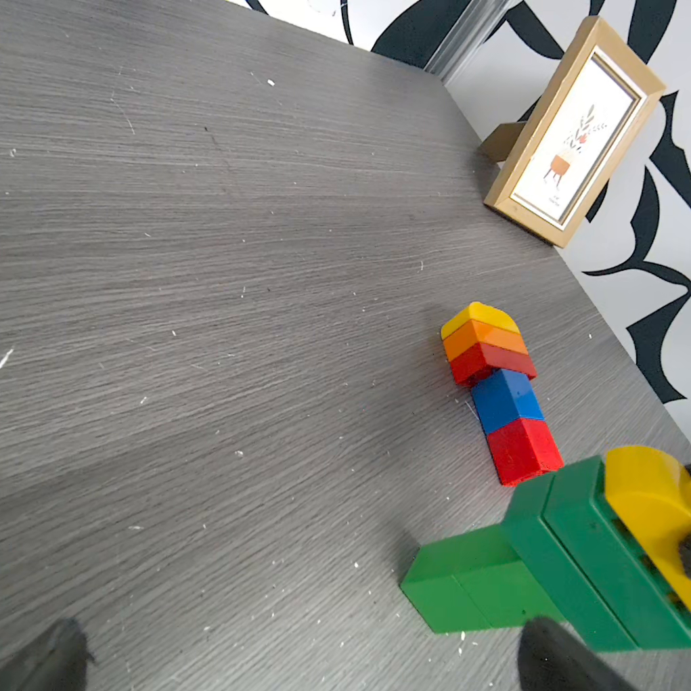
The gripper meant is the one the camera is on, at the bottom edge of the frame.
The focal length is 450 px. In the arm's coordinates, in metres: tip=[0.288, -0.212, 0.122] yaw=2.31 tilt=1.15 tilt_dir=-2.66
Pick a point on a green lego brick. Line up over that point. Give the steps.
Green lego brick: pixel (610, 556)
Spot straight below the gripper: (156, 683)
Gap right in the picture: about 0.131 m
Gap up in the picture: about 0.035 m
Picture right, in the arm's axes = (cos(yaw), sin(yaw)) = (cos(2.31), sin(2.31)) = (-0.674, 0.739)
Picture up, in the arm's axes = (-sin(yaw), cos(yaw)) = (-0.739, -0.674)
Move = gap right * picture right + gap up * picture up = 0.131 * (-0.674, 0.739) + 0.035 * (-0.739, -0.674) = (-0.114, 0.073) m
Target = tip + move = (0.288, -0.212) + (-0.114, 0.073) = (0.174, -0.139) m
Length of the move = sqrt((-0.114)^2 + 0.073^2) = 0.135 m
Lined up before the move (within 0.02 m)? 0.135 >= 0.02, so no
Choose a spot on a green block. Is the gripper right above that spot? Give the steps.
Green block: pixel (470, 585)
Spot straight below the gripper: (156, 683)
Gap right in the picture: about 0.128 m
Gap up in the picture: about 0.038 m
Picture right, in the arm's axes = (cos(yaw), sin(yaw)) = (cos(2.31), sin(2.31)) = (-0.674, 0.739)
Picture up, in the arm's axes = (-sin(yaw), cos(yaw)) = (-0.739, -0.674)
Move = gap right * picture right + gap up * picture up = 0.128 * (-0.674, 0.739) + 0.038 * (-0.739, -0.674) = (-0.114, 0.069) m
Target = tip + move = (0.288, -0.212) + (-0.114, 0.069) = (0.174, -0.143) m
Length of the move = sqrt((-0.114)^2 + 0.069^2) = 0.133 m
Lined up (within 0.02 m)? 0.133 >= 0.02, so no
